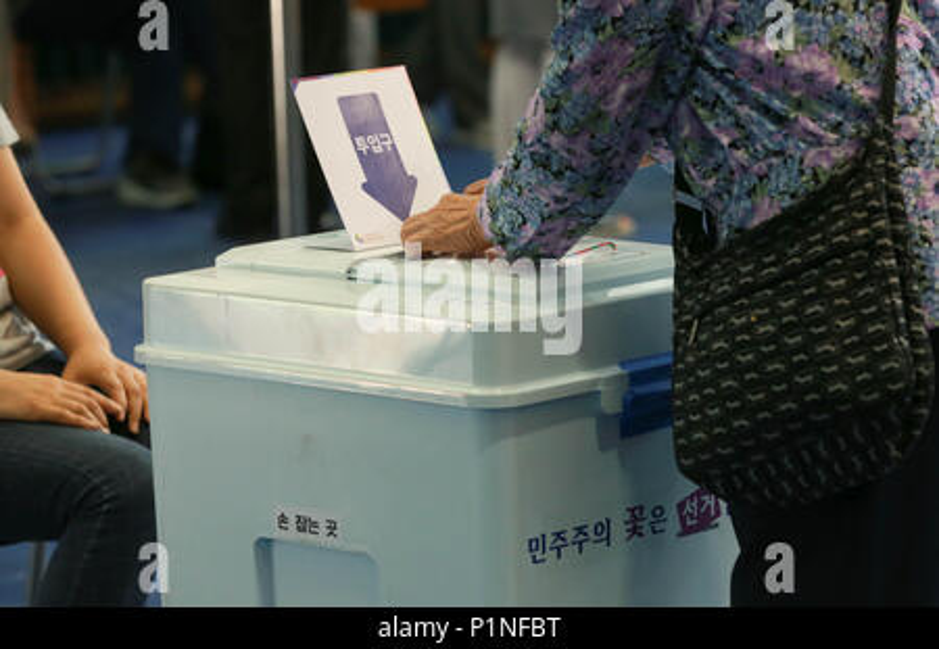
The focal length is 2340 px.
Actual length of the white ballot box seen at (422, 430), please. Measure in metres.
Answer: roughly 0.591m
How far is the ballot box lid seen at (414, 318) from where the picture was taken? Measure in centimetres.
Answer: roughly 230.8cm
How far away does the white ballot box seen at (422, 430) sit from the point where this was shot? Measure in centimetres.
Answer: roughly 230.5cm
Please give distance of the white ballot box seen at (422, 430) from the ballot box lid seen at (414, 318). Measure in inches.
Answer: roughly 4.4in
